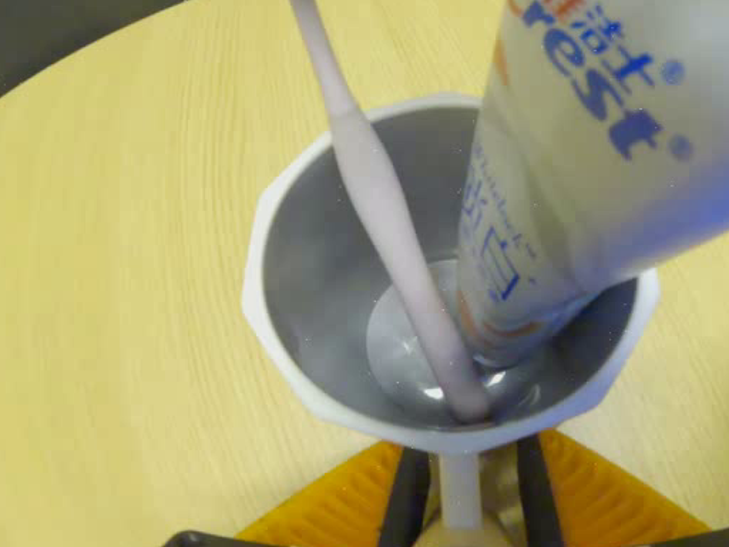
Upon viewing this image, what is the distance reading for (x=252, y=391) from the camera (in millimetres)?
202

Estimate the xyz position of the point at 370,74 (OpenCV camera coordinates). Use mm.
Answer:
(-1, -138, 258)

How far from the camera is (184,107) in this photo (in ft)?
0.927

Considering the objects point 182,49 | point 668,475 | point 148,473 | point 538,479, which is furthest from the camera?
point 182,49

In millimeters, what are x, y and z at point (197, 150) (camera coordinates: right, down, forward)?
(-108, -84, 264)

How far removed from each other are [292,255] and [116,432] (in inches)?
7.43

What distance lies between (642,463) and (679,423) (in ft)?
0.085

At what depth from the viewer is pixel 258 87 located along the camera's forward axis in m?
0.274

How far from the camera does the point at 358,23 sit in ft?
0.924

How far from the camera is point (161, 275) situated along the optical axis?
23.6 cm

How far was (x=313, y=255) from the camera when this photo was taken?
0.403 feet

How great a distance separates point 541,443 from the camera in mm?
121

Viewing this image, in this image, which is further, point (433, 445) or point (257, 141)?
point (257, 141)

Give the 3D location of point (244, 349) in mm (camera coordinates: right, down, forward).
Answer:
(-58, 41, 210)

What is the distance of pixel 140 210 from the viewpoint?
0.839 ft

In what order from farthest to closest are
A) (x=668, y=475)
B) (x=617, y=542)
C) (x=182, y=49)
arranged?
(x=182, y=49)
(x=668, y=475)
(x=617, y=542)

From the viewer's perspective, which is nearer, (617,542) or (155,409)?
(617,542)

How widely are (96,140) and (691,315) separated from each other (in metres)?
0.401

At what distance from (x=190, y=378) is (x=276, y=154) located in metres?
0.144

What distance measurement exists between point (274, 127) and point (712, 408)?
287 millimetres

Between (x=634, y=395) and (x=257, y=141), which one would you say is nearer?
(x=634, y=395)

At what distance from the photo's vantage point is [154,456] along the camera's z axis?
7.96 inches

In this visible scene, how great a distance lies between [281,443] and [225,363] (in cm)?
5.0
